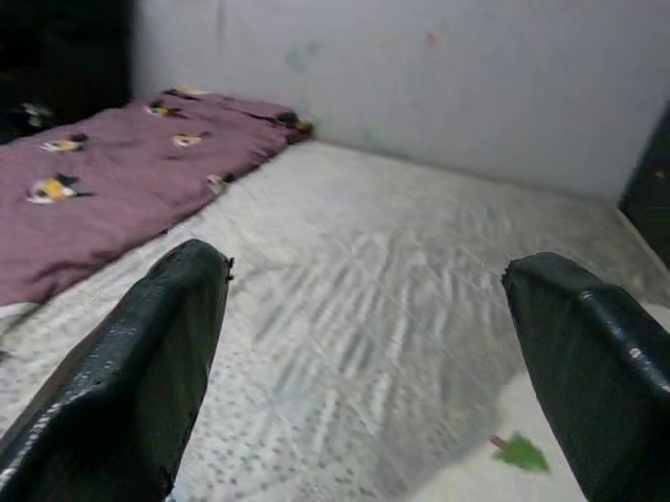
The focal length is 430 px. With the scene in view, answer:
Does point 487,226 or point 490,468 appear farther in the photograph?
point 487,226

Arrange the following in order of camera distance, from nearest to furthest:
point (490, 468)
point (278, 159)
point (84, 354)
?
point (84, 354) < point (490, 468) < point (278, 159)

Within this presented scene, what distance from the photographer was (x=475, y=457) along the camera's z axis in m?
0.396

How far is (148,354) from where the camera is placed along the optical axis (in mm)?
61

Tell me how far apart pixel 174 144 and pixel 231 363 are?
2.763 ft

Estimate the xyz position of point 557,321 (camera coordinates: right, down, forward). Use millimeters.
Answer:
(42, 14, 80)

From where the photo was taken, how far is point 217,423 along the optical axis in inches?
20.14

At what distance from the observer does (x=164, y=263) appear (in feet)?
0.273

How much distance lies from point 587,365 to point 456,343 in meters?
0.652

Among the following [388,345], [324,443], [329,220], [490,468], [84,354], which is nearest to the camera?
[84,354]

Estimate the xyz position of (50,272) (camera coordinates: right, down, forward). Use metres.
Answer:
(-0.447, 0.038, 0.678)

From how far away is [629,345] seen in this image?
0.063m

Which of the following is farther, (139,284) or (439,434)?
(439,434)

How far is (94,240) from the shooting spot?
2.536 feet

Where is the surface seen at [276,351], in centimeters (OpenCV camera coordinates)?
(-8.2, 15.1, 62.4)

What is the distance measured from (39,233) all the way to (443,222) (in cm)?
86.5

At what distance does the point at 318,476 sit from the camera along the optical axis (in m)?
0.471

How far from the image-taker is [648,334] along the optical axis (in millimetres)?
64

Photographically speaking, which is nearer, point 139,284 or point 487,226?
point 139,284

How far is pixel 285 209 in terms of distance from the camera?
102.2cm

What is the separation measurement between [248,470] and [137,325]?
18.46 inches

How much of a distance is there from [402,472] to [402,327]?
0.252 meters

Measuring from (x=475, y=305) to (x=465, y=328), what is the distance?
3.05 inches
